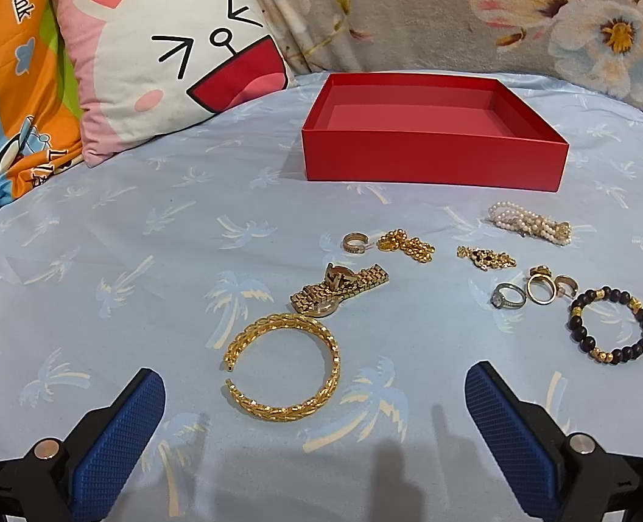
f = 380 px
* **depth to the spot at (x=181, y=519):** 11.6 centimeters
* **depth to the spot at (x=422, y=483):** 12.6 centimeters
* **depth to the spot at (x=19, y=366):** 17.4 centimeters
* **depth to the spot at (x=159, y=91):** 44.5 centimeters
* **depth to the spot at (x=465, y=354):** 17.4 centimeters
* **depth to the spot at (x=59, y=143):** 44.0 centimeters
